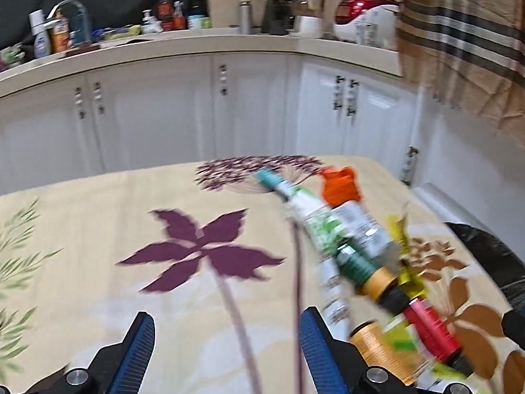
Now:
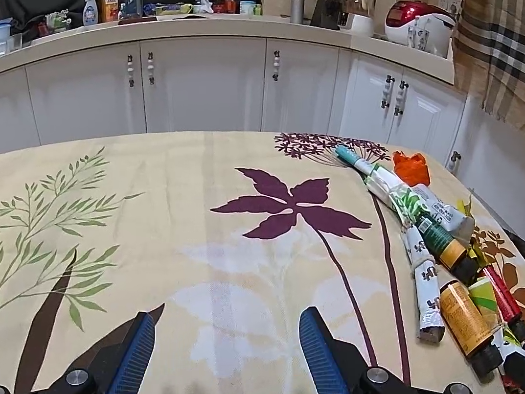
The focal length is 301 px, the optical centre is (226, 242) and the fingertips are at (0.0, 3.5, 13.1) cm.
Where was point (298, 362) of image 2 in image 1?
out of view
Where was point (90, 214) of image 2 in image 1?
[17, 276]
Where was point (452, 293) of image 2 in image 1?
[363, 337]
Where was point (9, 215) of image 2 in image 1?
out of view
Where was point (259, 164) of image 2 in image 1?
[175, 203]
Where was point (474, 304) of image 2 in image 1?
[390, 347]
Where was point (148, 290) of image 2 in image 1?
[56, 352]
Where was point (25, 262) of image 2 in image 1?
out of view
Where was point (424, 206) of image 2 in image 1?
[346, 231]
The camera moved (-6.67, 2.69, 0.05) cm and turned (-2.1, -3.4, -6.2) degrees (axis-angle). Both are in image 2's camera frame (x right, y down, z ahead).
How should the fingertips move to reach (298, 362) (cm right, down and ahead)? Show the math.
Match in image 1: out of view, so can't triangulate
Depth by eye ≈ 15.1 cm
Right of the camera ≈ 3.9 cm
Down from the camera ≈ 6.6 cm
From the fingertips = (right, down, depth) - fingertips = (3.9, 6.6, 15.1) - (0.0, 3.5, 13.1) = (3.9, 3.1, 2.0) cm
Would the fingertips close on that exact spot? no
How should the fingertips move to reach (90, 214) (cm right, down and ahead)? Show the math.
Match in image 1: (17, 276)
Lens distortion: too large to triangulate
Depth by eye ≈ 24.7 cm
Right of the camera ≈ -12.1 cm
Down from the camera ≈ -2.4 cm
From the fingertips = (right, down, depth) - fingertips = (-12.1, -2.4, 24.7) - (0.0, 3.5, 13.1) = (-12.1, -5.9, 11.6) cm
Would the fingertips close on that exact spot? no
